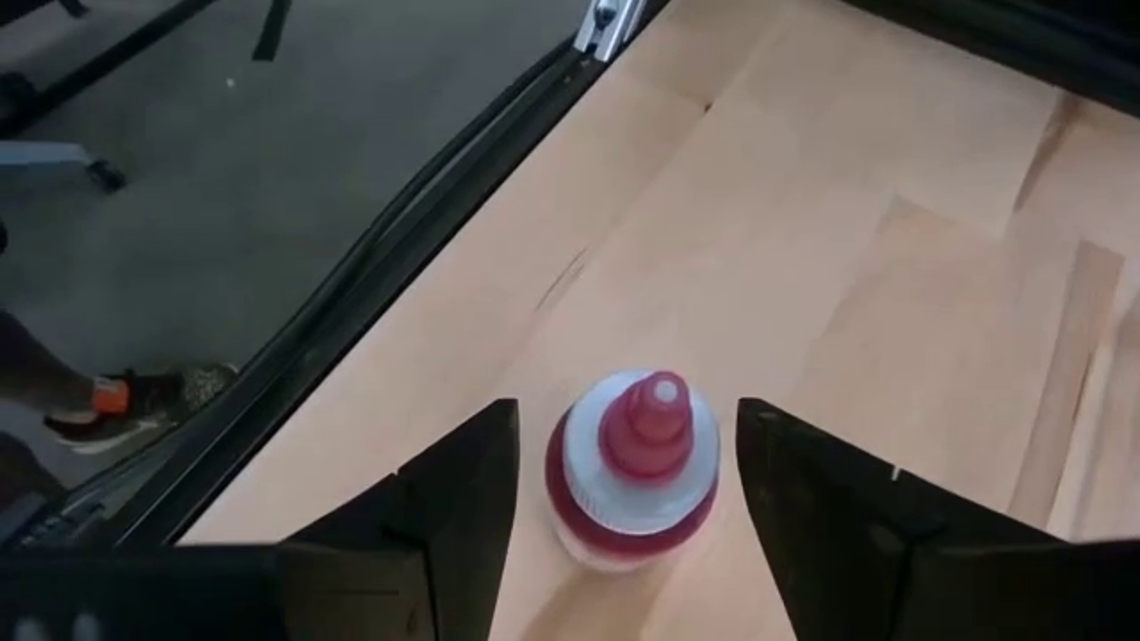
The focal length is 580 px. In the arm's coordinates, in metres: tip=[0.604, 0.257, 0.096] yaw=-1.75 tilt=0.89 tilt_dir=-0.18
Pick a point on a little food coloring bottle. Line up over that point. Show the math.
Little food coloring bottle: pixel (627, 472)
Going straight down, the gripper lands at: (635, 419)
Offset right in the picture ≈ -0.003 m
Offset up in the picture ≈ -0.014 m
Picture right, in the arm's axes = (cos(yaw), sin(yaw)) = (cos(-1.75), sin(-1.75)) = (-0.178, -0.984)
Picture up, in the arm's axes = (-sin(yaw), cos(yaw)) = (0.984, -0.178)
Move = offset right · picture right + offset up · picture up = -0.003 · (-0.178, -0.984) + (-0.014) · (0.984, -0.178) = (-0.013, 0.005) m
Goal = tip + move = (0.604, 0.257) + (-0.013, 0.005) = (0.591, 0.262) m
Length of the move = √((-0.013)² + 0.005²) = 0.014 m
Lined up before moving (within 0.02 m)? 0.014 < 0.02, so yes
